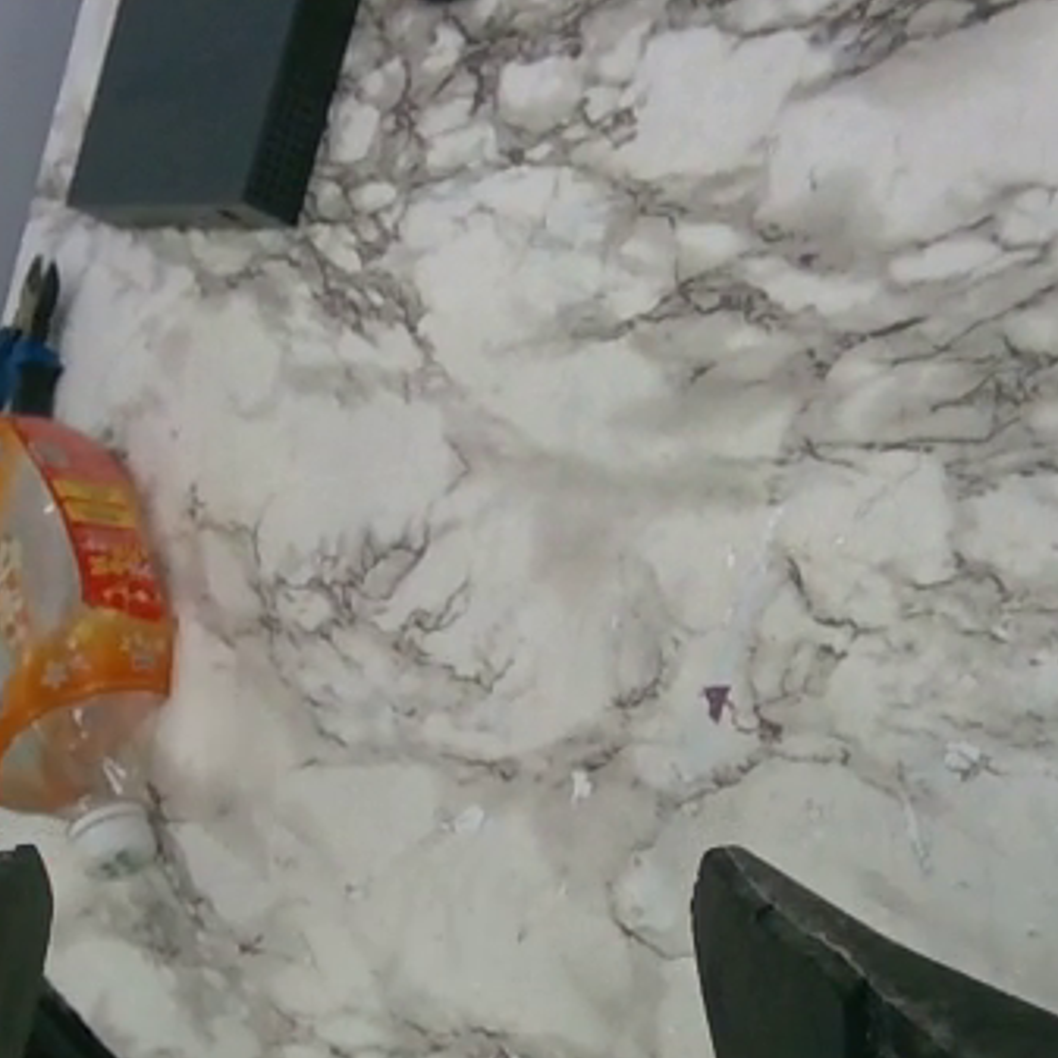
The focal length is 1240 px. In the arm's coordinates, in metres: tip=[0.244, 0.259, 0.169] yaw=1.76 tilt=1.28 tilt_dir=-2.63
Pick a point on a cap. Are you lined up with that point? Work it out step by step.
Cap: pixel (114, 833)
Spot straight below the gripper: (948, 942)
Offset right in the picture ≈ -0.314 m
Offset up in the picture ≈ 0.063 m
Picture right, in the arm's axes = (cos(yaw), sin(yaw)) = (cos(1.76), sin(1.76)) = (-0.188, 0.982)
Picture up, in the arm's axes = (-sin(yaw), cos(yaw)) = (-0.982, -0.188)
Move = offset right × picture right + offset up × picture up = -0.314 × (-0.188, 0.982) + 0.063 × (-0.982, -0.188) = (-0.003, -0.320) m
Goal = tip + move = (0.244, 0.259) + (-0.003, -0.320) = (0.241, -0.061) m
Distance to move = √((-0.003)² + (-0.320)²) = 0.320 m
Lined up (within 0.02 m)? 0.320 ≥ 0.02, so no
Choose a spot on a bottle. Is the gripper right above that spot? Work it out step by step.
Bottle: pixel (23, 557)
Spot straight below the gripper: (948, 942)
Offset right in the picture ≈ -0.329 m
Offset up in the picture ≈ 0.173 m
Picture right, in the arm's axes = (cos(yaw), sin(yaw)) = (cos(1.76), sin(1.76)) = (-0.188, 0.982)
Picture up, in the arm's axes = (-sin(yaw), cos(yaw)) = (-0.982, -0.188)
Move = offset right × picture right + offset up × picture up = -0.329 × (-0.188, 0.982) + 0.173 × (-0.982, -0.188) = (-0.108, -0.356) m
Goal = tip + move = (0.244, 0.259) + (-0.108, -0.356) = (0.136, -0.097) m
Distance to move = √((-0.108)² + (-0.356)²) = 0.372 m
Lined up (within 0.02 m)? 0.372 ≥ 0.02, so no
